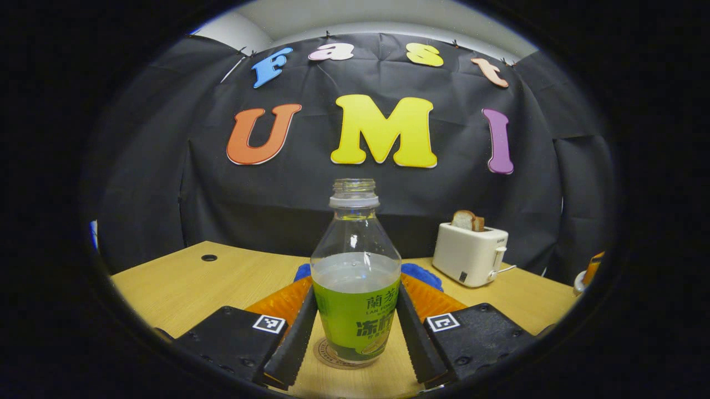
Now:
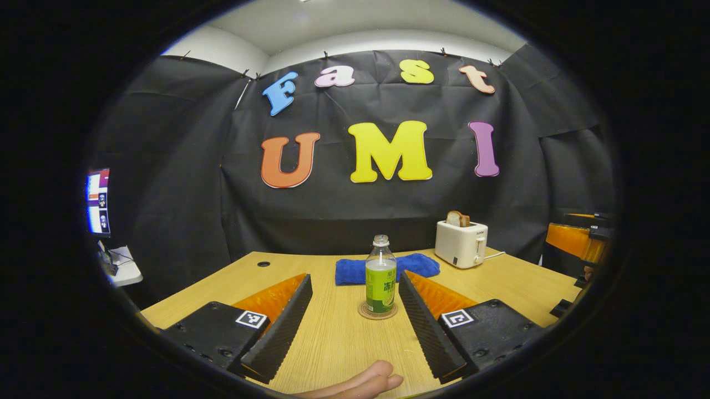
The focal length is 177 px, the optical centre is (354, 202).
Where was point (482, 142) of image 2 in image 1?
[497, 133]
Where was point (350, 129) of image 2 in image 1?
[339, 101]
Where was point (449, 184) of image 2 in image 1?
[456, 177]
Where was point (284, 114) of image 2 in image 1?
[268, 86]
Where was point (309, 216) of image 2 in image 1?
[271, 203]
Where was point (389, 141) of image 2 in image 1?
[386, 116]
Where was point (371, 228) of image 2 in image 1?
hidden
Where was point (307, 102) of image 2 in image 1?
[295, 75]
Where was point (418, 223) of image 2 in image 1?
[413, 223]
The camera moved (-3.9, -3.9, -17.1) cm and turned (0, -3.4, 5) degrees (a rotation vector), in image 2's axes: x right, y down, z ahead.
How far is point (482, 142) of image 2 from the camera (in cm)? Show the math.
Same point in image 1: (497, 133)
Lens distortion: too large to triangulate
Depth ≈ 61.0 cm
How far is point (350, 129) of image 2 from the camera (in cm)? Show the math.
Same point in image 1: (339, 101)
Lens distortion: too large to triangulate
Depth ≈ 68.3 cm
